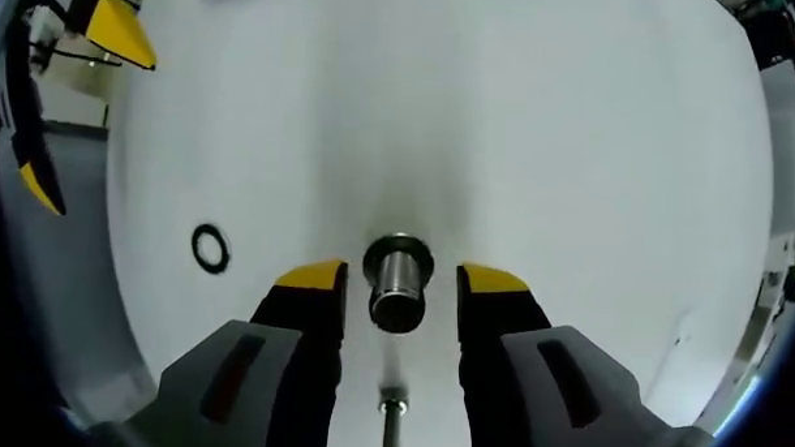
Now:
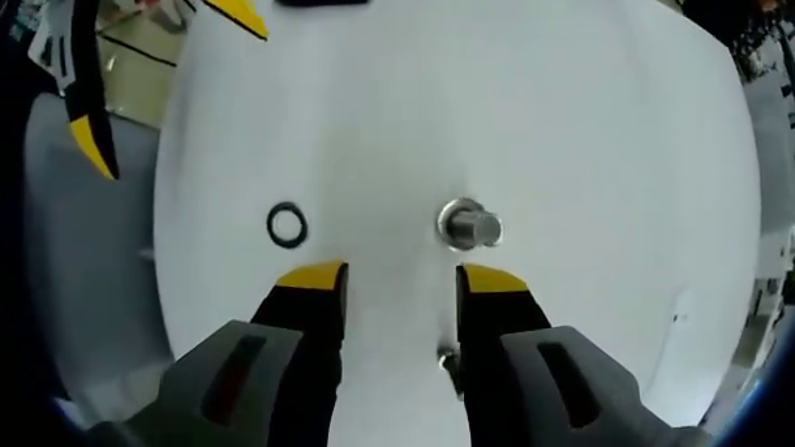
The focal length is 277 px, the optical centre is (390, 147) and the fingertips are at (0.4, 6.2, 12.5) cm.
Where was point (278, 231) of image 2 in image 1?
[204, 255]
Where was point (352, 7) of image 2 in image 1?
out of view
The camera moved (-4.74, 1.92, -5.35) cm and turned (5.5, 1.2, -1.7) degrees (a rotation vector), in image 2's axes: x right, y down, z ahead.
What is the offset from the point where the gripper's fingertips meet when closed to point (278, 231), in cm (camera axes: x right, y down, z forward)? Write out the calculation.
Match in image 1: (204, 255)
Lens distortion: too large to triangulate
Estimated depth: about 19.2 cm
Right of the camera: about -8.5 cm
Down from the camera: about 6.4 cm
Offset = (right, down, depth) - fingertips = (-8.5, 6.4, 19.2) - (0.4, 6.2, 12.5) = (-8.9, 0.2, 6.7) cm
Would the fingertips close on that exact spot? no
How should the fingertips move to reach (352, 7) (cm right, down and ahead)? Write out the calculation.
Match in image 1: out of view, so can't triangulate
Estimated depth: about 23.9 cm
Right of the camera: about -3.6 cm
Down from the camera: about -13.4 cm
Offset = (right, down, depth) - fingertips = (-3.6, -13.4, 23.9) - (0.4, 6.2, 12.5) = (-4.0, -19.6, 11.4) cm
Would the fingertips close on that exact spot? no
